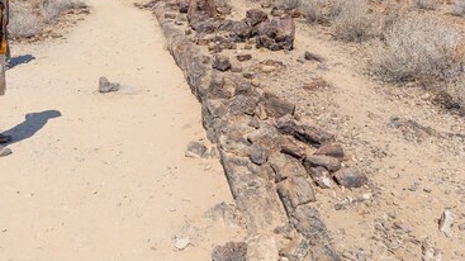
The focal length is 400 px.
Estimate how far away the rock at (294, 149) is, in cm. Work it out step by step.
Edge pixels: (280, 145), (306, 155)
True span ≈ 26.1 cm
Span in the image = √((306 − 280)² + (155 − 145)²) = 28 px
Depth = focal length × true span / span in the image = 400 × 26.1 / 28 = 372.9 cm
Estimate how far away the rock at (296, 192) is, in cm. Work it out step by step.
Edge pixels: (279, 197), (312, 185)
True span ≈ 27.7 cm
Span in the image = √((312 − 279)² + (197 − 185)²) = 35 px
Depth = focal length × true span / span in the image = 400 × 27.7 / 35 = 316.6 cm
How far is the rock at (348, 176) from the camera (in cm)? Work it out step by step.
Edge pixels: (333, 178), (366, 178)
True span ≈ 27.8 cm
Span in the image = 366 − 333 = 33 px
Depth = focal length × true span / span in the image = 400 × 27.8 / 33 = 337.0 cm
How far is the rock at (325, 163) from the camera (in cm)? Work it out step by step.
Edge pixels: (306, 156), (340, 168)
True span ≈ 32.3 cm
Span in the image = √((340 − 306)² + (168 − 156)²) = 36 px
Depth = focal length × true span / span in the image = 400 × 32.3 / 36 = 358.9 cm
